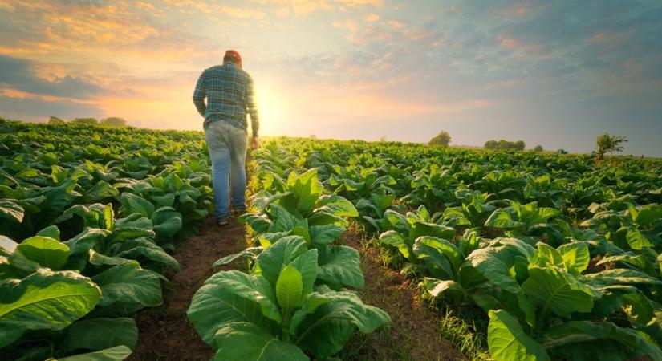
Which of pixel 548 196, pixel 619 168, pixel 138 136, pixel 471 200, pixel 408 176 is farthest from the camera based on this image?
pixel 138 136

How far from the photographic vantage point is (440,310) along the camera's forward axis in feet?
9.02

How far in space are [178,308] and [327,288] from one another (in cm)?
149

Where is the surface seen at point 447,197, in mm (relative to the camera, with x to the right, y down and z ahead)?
(2069, 307, 5371)

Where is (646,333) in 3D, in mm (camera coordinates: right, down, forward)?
(2319, 1124, 2221)

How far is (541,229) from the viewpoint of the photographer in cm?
351

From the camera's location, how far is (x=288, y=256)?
1.82 meters

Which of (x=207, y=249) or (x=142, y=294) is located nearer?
(x=142, y=294)

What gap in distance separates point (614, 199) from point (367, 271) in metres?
5.11

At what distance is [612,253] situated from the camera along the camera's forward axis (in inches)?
128

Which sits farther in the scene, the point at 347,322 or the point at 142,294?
the point at 142,294

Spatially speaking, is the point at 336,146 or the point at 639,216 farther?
the point at 336,146

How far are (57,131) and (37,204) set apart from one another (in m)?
17.6

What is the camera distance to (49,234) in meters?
2.11

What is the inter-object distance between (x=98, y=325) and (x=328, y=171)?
22.7 ft

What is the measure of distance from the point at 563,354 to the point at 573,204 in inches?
234

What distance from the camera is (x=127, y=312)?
2203 mm

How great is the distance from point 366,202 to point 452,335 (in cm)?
225

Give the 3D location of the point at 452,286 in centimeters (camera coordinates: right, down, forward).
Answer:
(99, 87, 248)

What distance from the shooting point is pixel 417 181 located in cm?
571

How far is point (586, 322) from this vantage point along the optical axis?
2016mm

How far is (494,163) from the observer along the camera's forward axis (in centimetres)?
1246

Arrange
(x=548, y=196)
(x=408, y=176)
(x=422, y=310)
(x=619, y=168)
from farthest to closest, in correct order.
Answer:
(x=619, y=168) → (x=408, y=176) → (x=548, y=196) → (x=422, y=310)
